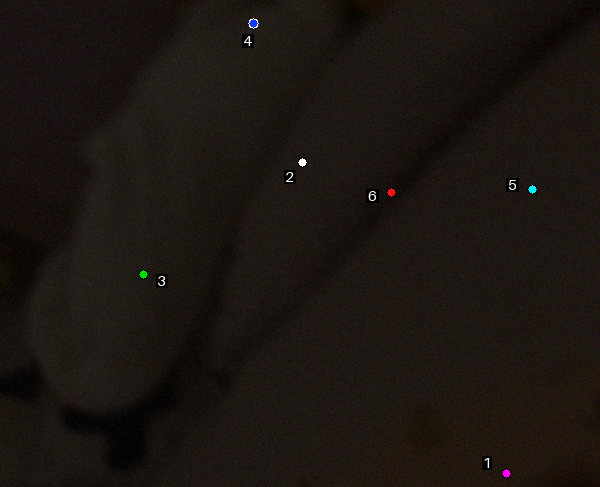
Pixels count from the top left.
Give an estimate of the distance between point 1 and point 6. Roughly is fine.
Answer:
About 226 mm.
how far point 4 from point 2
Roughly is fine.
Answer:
About 161 mm.
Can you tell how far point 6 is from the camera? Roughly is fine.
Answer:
About 341 mm.
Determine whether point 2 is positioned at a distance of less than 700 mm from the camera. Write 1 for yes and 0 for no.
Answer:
1
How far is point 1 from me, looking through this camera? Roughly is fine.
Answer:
About 145 mm.
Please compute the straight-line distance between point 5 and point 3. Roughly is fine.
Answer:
About 342 mm.
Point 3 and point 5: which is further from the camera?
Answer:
Point 3.
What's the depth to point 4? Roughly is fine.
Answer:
About 430 mm.
